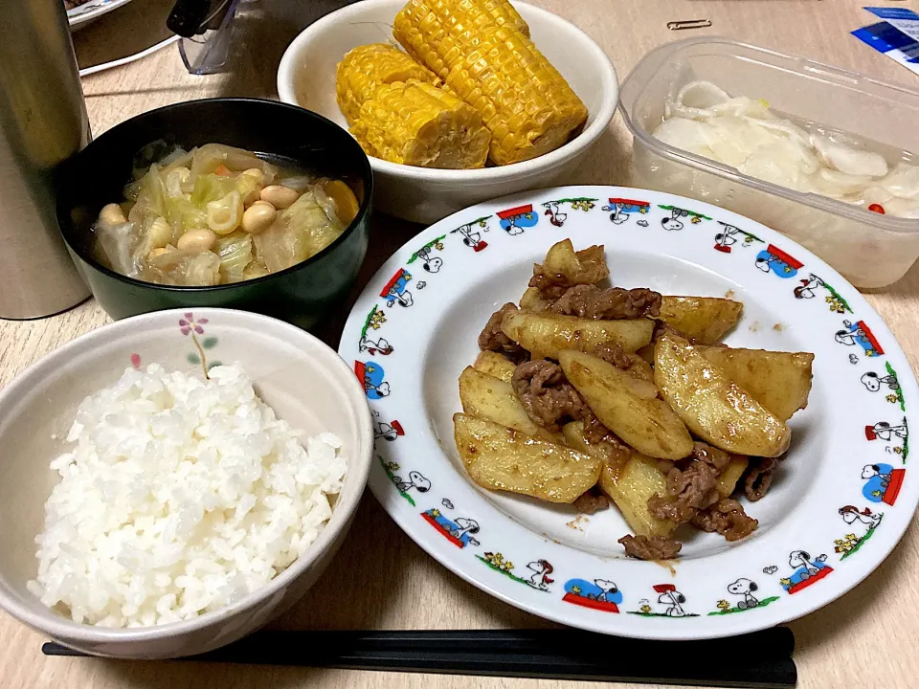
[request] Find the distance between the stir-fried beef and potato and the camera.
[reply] About 14.8in
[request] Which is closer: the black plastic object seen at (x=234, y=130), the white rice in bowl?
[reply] The white rice in bowl
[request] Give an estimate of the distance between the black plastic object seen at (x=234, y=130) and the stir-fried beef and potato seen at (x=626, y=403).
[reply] About 8.0in
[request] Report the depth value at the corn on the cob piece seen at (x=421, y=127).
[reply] About 17.5in
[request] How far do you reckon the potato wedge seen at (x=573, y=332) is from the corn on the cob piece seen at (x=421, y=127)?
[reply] About 4.4in
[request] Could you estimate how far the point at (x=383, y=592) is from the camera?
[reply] About 14.6in
